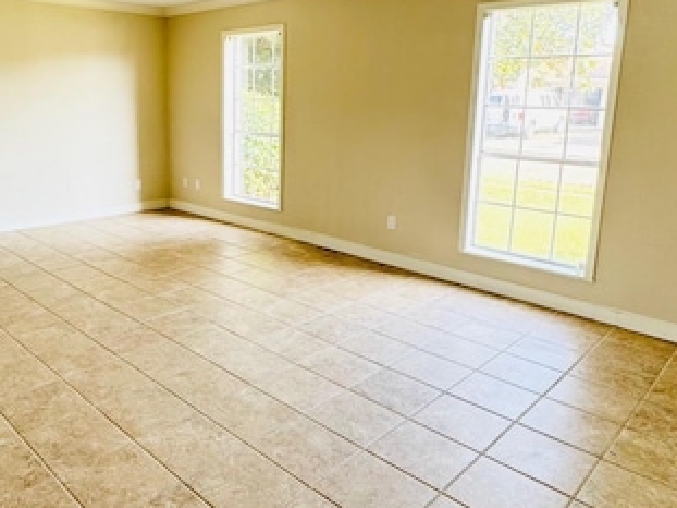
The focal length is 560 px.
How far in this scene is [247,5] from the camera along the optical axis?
5.51m

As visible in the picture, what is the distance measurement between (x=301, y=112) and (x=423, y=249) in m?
1.77

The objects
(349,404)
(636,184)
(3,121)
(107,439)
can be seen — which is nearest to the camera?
(107,439)

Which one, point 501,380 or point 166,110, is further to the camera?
point 166,110

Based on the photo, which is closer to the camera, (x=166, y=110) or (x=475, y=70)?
(x=475, y=70)

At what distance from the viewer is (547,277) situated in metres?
4.30

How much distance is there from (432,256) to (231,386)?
7.91 feet

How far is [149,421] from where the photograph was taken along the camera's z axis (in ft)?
8.28

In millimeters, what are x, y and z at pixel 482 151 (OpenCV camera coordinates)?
(1034, -806, 4428)

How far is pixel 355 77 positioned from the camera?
4.90m

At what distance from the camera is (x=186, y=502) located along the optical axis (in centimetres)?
209

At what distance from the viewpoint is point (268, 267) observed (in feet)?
15.8

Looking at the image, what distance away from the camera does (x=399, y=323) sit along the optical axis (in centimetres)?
385

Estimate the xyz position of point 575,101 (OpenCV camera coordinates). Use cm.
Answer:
(153, -105, 398)

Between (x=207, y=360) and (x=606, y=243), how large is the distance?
268cm

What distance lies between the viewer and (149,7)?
600cm

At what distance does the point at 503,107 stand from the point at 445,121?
433 millimetres

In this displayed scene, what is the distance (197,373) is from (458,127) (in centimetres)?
274

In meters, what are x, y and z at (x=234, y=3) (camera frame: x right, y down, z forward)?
(-1.13, -2.67, 5.58)

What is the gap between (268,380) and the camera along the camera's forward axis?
117 inches

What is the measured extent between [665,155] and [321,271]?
248 centimetres

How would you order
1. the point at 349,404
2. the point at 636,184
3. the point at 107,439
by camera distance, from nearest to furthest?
the point at 107,439
the point at 349,404
the point at 636,184

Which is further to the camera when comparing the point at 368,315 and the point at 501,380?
the point at 368,315
